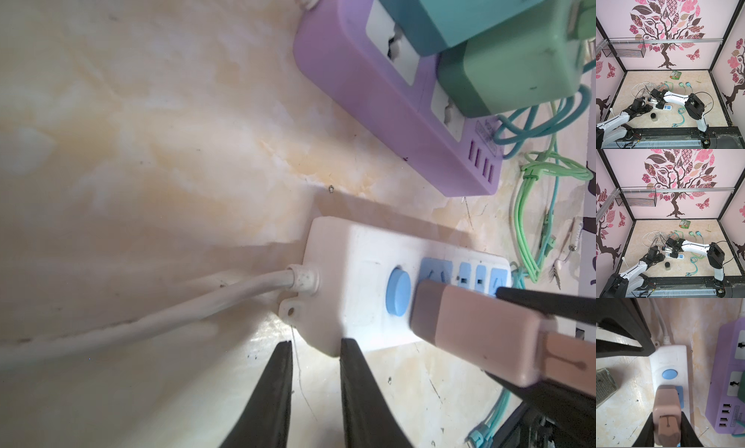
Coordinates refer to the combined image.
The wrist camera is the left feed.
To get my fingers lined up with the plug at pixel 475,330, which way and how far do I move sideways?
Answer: Roughly 6.5 centimetres right for the plug at pixel 475,330.
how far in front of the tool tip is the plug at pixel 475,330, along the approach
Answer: Around 0.8 centimetres forward.
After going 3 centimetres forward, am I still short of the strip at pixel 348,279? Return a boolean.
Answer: false
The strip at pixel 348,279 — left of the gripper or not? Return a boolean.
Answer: false
